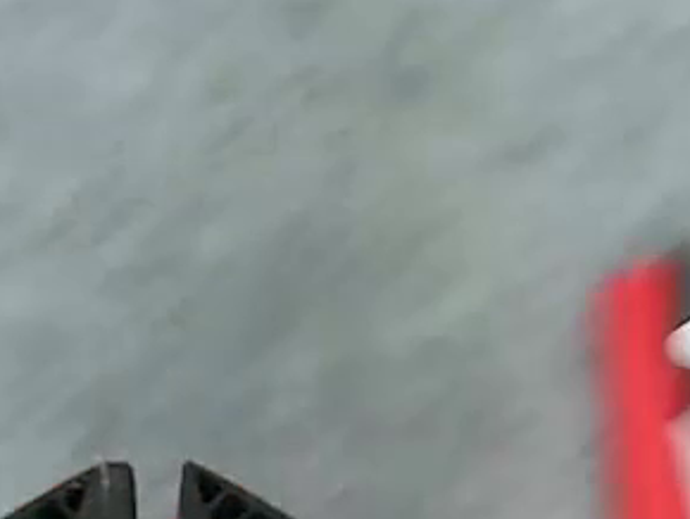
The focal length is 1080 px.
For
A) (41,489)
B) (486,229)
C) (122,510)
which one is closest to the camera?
(122,510)

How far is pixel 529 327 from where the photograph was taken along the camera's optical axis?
0.224 metres

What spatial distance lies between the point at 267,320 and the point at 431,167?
4.9 cm

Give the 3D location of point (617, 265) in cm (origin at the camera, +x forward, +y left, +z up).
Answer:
(23.6, -5.5, -0.2)

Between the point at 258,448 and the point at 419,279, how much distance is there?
0.049 metres

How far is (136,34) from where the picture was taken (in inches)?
8.38

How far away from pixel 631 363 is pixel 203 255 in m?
0.083

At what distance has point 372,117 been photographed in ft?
0.742

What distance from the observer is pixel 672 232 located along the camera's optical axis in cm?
24.4

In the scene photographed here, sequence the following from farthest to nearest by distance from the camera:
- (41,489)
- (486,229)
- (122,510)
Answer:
(486,229) > (41,489) > (122,510)

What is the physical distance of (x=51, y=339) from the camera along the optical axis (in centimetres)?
18.8

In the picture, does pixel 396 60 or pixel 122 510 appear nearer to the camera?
pixel 122 510

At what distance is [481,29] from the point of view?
0.798 ft

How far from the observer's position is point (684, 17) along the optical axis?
0.869 feet

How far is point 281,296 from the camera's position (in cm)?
20.7

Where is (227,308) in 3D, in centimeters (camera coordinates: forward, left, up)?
(20.2, 2.2, -0.9)

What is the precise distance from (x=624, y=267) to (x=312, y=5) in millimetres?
84

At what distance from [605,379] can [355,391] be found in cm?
5.1

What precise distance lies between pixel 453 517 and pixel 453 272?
0.159ft

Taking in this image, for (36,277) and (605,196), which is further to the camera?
(605,196)

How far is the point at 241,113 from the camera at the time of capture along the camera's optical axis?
8.50 inches

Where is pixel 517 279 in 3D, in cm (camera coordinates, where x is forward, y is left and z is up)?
(22.7, -3.4, -0.4)
